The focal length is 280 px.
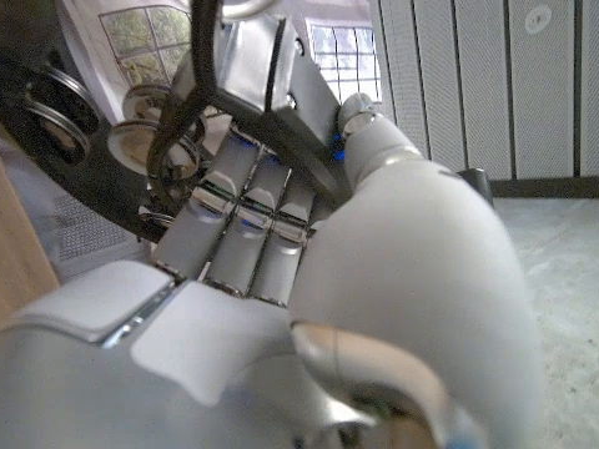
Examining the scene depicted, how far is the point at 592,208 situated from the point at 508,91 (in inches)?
20.14

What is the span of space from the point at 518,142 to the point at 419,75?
0.583 metres

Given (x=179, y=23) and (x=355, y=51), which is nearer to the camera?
(x=179, y=23)

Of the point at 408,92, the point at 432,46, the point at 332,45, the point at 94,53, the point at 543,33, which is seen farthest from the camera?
the point at 408,92

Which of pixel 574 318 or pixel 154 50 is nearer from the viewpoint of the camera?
pixel 154 50

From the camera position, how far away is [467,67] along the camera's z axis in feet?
4.225

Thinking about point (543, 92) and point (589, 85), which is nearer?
point (589, 85)

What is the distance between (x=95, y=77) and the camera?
46.0 centimetres

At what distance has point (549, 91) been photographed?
1.058 m

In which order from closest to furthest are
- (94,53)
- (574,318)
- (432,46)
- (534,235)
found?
1. (94,53)
2. (574,318)
3. (534,235)
4. (432,46)

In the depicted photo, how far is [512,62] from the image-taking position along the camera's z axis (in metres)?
1.127

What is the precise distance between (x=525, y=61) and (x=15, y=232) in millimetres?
1560

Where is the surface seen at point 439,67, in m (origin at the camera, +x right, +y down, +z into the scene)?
(0.678, -0.699, 1.396)

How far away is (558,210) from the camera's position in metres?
1.012

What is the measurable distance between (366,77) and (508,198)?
3.088 ft

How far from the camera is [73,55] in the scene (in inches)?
17.45

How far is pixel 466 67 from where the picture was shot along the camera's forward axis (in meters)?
1.292

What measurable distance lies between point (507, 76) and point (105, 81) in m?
1.389

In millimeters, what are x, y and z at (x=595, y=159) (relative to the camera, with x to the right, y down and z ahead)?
(1016, -205, 998)

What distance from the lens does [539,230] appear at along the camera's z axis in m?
0.910

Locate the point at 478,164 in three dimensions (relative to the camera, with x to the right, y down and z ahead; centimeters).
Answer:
(84.1, -26.0, 134.8)

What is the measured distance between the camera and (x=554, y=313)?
0.556 m

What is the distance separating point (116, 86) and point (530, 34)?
135.8 centimetres
